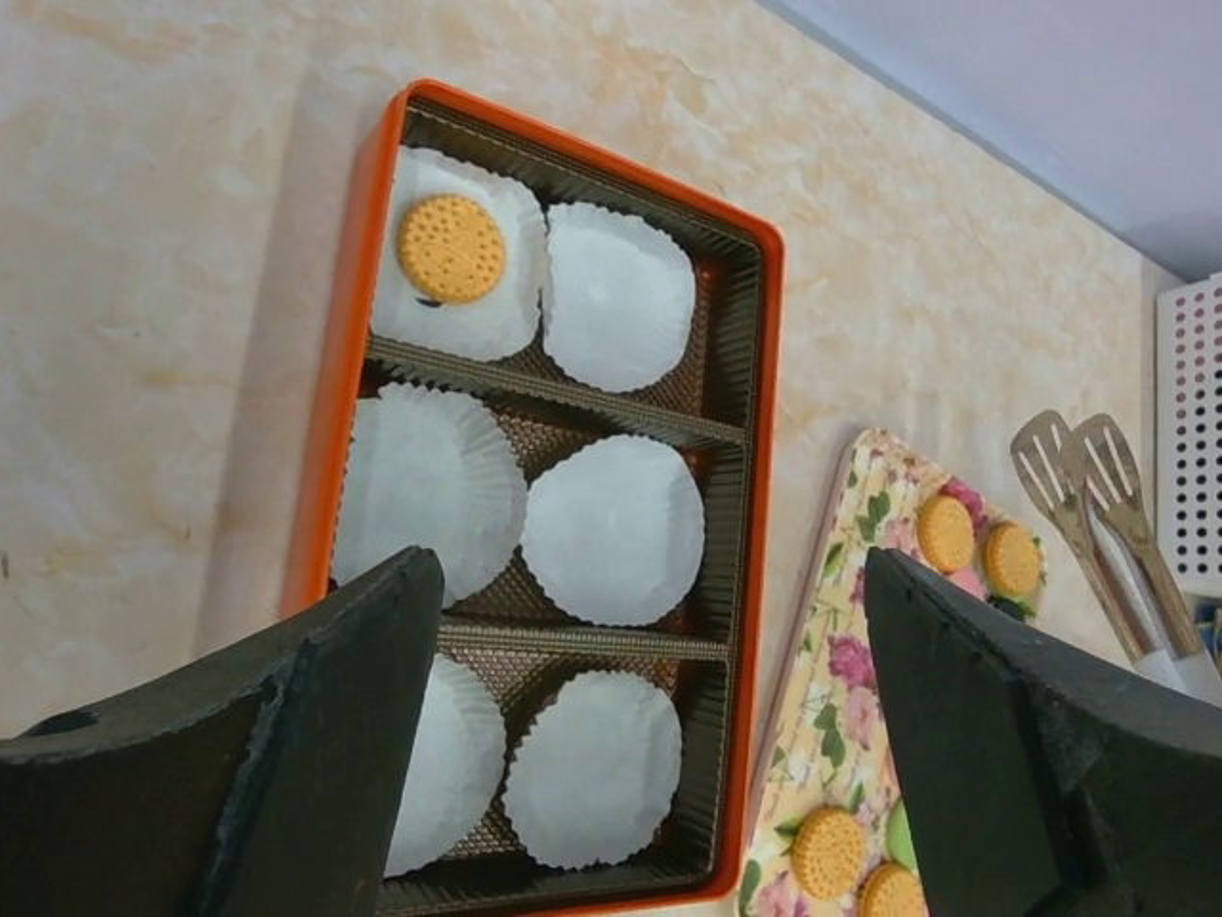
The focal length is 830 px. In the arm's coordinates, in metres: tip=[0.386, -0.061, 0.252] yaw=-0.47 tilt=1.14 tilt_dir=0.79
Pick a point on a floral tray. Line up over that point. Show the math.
Floral tray: pixel (829, 768)
Where the gripper would land: (339, 586)
Error right in the image ≈ 0.279 m
Error up in the image ≈ -0.099 m
Image right, in the arm's axes = (cos(yaw), sin(yaw)) = (cos(-0.47), sin(-0.47)) = (0.892, -0.453)
Image up, in the arm's axes = (-sin(yaw), cos(yaw)) = (0.453, 0.892)
Move = error right · image right + error up · image up = 0.279 · (0.892, -0.453) + (-0.099) · (0.453, 0.892) = (0.204, -0.215) m
Target = tip + move = (0.386, -0.061) + (0.204, -0.215) = (0.590, -0.276) m
Length of the move = √(0.204² + (-0.215)²) = 0.296 m
Lined up before moving (within 0.02 m)? 0.296 ≥ 0.02, so no
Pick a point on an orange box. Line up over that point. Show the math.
Orange box: pixel (520, 390)
Where the gripper would land: (339, 586)
Error right in the image ≈ 0.057 m
Error up in the image ≈ 0.080 m
Image right, in the arm's axes = (cos(yaw), sin(yaw)) = (cos(-0.47), sin(-0.47)) = (0.892, -0.453)
Image up, in the arm's axes = (-sin(yaw), cos(yaw)) = (0.453, 0.892)
Move = error right · image right + error up · image up = 0.057 · (0.892, -0.453) + 0.080 · (0.453, 0.892) = (0.087, 0.046) m
Target = tip + move = (0.386, -0.061) + (0.087, 0.046) = (0.473, -0.015) m
Length of the move = √(0.087² + 0.046²) = 0.098 m
Lined up before moving (within 0.02 m)? 0.098 ≥ 0.02, so no
